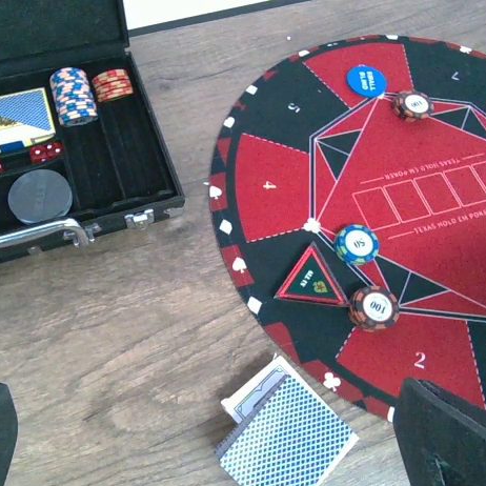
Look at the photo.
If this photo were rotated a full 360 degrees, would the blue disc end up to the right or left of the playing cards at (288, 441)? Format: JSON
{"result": "right"}
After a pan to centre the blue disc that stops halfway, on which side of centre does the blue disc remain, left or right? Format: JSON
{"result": "right"}
